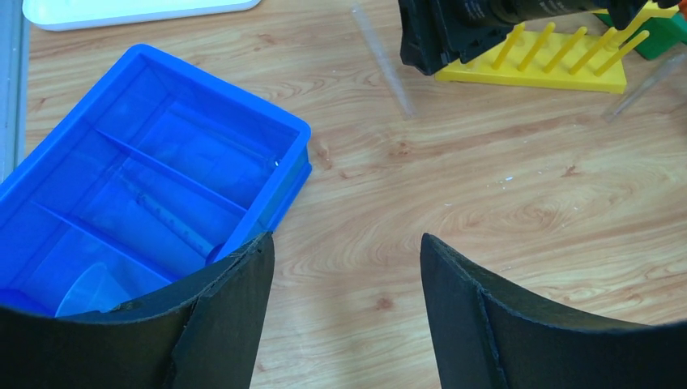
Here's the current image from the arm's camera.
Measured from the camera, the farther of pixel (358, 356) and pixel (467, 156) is pixel (467, 156).
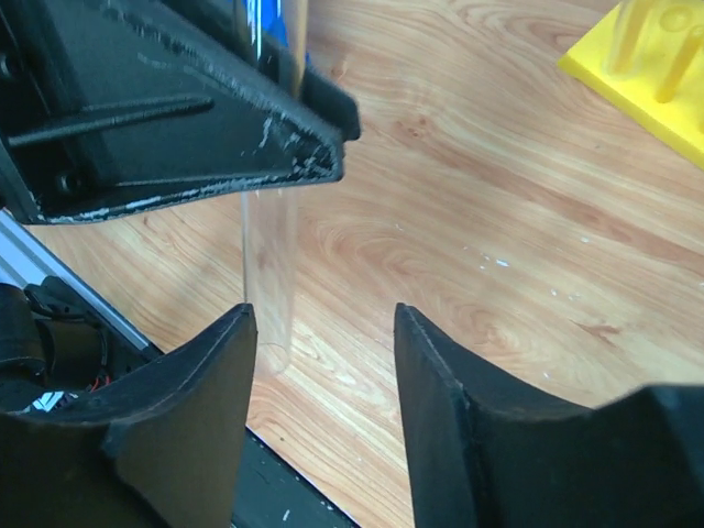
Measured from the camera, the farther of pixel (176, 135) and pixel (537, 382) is pixel (537, 382).
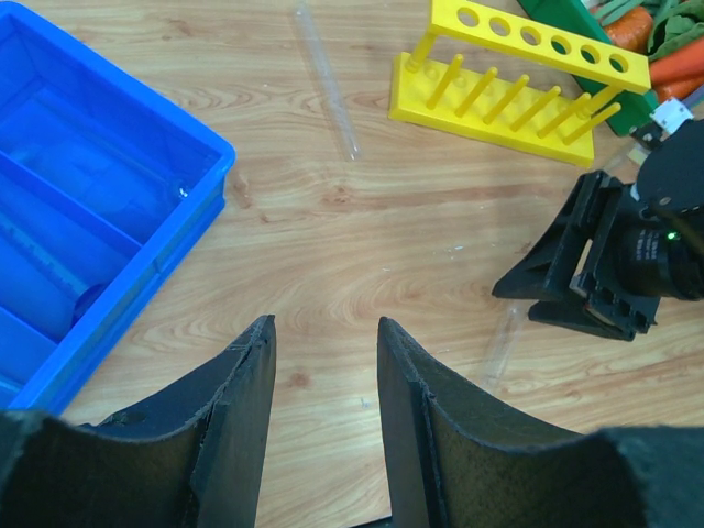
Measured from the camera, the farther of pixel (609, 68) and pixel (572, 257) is pixel (609, 68).
